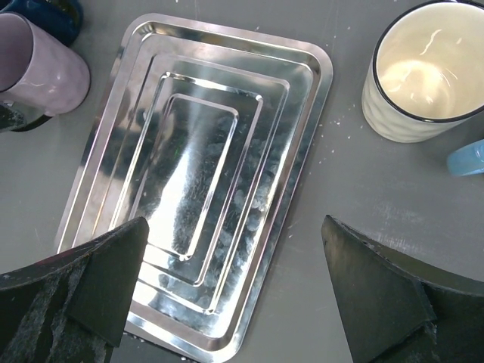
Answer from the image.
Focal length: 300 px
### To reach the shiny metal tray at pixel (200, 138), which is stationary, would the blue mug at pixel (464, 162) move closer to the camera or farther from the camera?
farther

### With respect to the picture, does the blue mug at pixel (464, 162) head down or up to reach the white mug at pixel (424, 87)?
up

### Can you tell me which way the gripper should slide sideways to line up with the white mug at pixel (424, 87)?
right

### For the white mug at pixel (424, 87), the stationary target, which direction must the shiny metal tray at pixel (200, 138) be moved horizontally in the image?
right

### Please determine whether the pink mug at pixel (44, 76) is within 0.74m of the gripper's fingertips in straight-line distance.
yes

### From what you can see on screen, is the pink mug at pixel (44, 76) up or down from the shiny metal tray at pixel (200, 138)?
up

